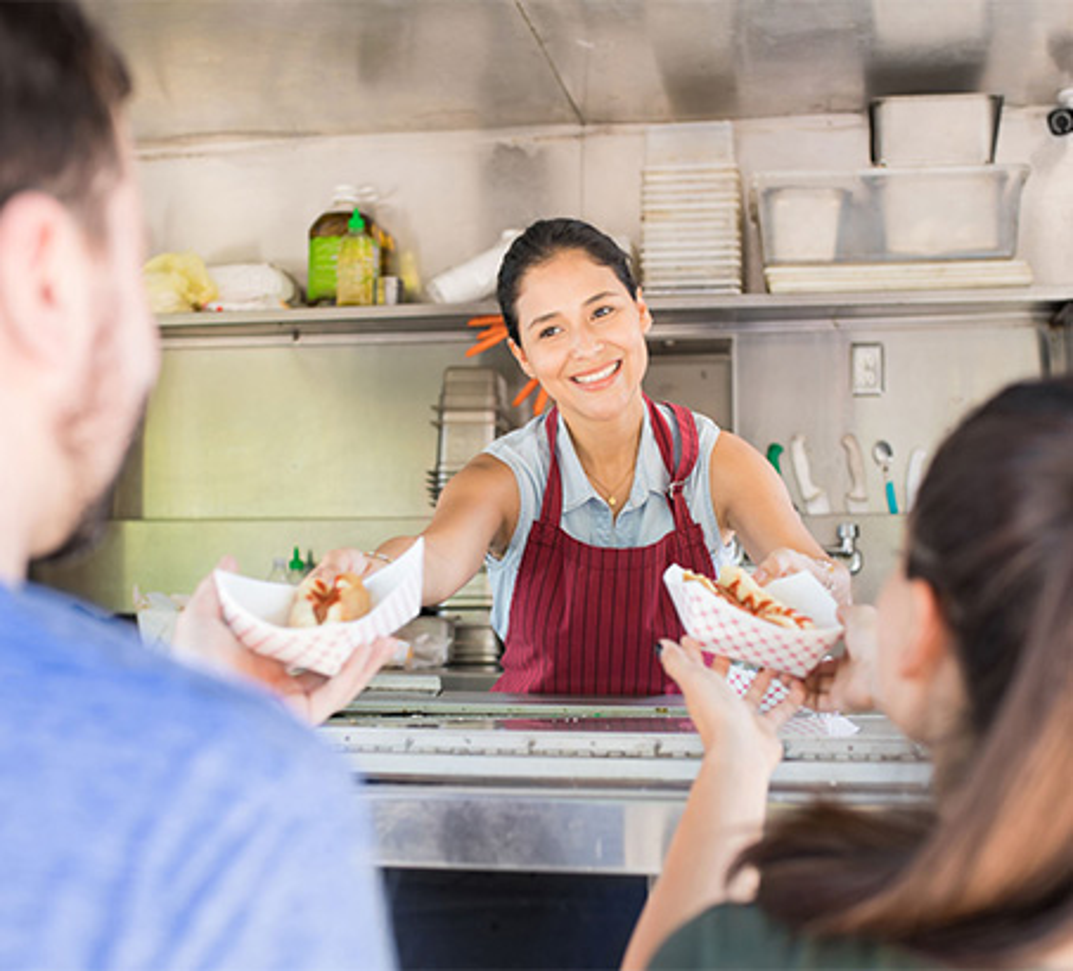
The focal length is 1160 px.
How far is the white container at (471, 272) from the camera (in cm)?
366.4
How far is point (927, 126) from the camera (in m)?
3.47
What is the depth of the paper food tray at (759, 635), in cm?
143.7
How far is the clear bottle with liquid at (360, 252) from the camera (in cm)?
377.3
